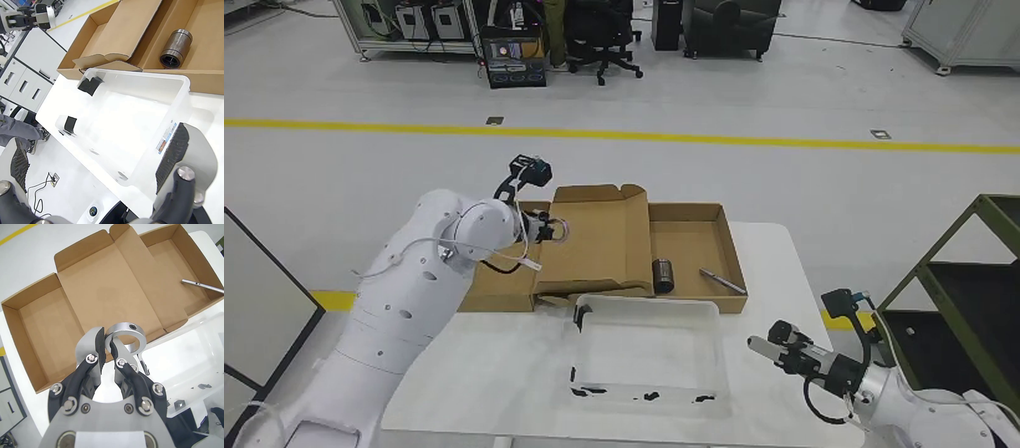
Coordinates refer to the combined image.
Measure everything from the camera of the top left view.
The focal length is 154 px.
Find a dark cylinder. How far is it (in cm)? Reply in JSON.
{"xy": [176, 48], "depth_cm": 33.7}
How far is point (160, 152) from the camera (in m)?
0.248
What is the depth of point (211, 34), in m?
0.340
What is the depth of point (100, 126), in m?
0.468
